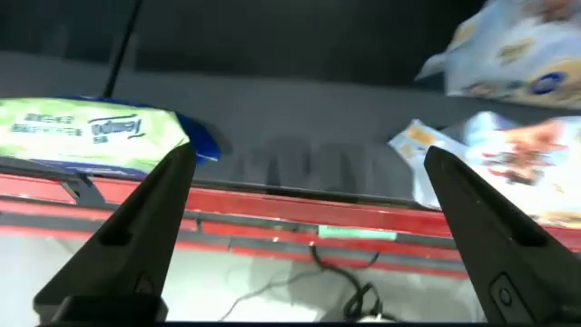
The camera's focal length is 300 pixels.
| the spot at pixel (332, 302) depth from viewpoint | 1094 millimetres |
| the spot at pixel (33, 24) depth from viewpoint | 387 millimetres |
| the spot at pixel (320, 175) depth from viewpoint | 318 millimetres |
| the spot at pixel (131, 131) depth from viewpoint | 234 millimetres |
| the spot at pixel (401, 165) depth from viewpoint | 320 millimetres |
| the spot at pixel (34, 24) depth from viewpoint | 387 millimetres |
